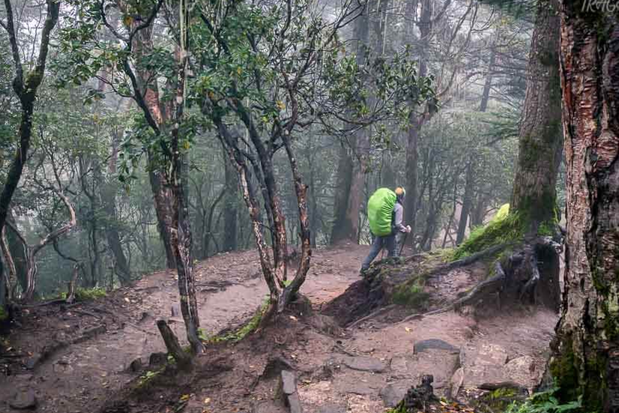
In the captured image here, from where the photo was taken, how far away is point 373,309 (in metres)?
8.74

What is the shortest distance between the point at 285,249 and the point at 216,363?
1861mm

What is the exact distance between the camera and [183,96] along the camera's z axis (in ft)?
19.7

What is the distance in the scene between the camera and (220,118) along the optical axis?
23.8 feet

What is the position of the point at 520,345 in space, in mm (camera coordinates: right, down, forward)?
(2786, 1831, 6926)

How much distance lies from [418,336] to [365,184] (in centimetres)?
1457

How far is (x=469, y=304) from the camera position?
776cm

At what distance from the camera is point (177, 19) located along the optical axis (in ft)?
32.2

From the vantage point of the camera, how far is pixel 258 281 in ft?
45.0

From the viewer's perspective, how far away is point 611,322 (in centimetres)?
235

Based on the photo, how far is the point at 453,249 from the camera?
379 inches

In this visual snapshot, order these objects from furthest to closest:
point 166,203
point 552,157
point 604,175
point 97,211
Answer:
1. point 97,211
2. point 166,203
3. point 552,157
4. point 604,175

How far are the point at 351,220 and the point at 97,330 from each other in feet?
35.0

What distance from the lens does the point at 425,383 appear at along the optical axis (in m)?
4.67

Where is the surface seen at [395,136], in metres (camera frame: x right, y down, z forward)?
(3.40, -2.79, 20.98)

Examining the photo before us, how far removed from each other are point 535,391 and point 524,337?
4.51 meters

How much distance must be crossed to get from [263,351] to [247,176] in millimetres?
2435

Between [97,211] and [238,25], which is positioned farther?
[97,211]

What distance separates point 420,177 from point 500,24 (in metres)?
6.84

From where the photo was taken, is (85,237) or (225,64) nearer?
(225,64)

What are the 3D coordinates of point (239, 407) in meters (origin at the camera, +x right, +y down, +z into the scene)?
(-0.75, 2.15, 5.68)

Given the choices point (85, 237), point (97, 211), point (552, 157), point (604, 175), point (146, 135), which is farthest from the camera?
point (85, 237)

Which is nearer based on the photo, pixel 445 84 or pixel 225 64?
pixel 225 64
